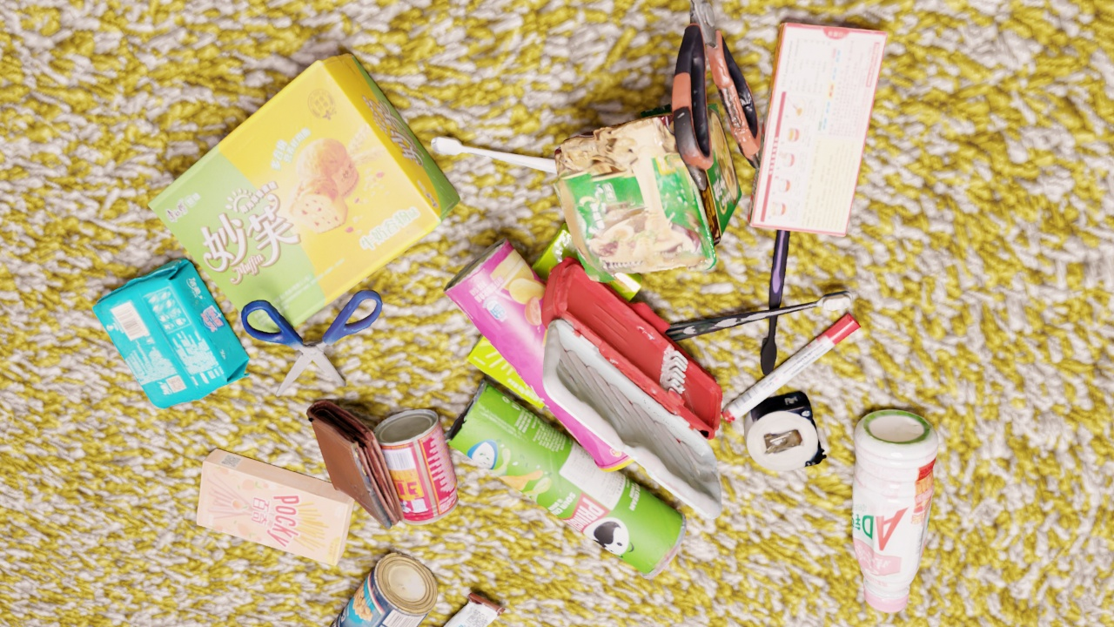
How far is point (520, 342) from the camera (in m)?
0.641
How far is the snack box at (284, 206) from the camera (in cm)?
68.2
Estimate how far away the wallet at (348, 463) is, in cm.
76.2
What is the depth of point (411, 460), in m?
0.737
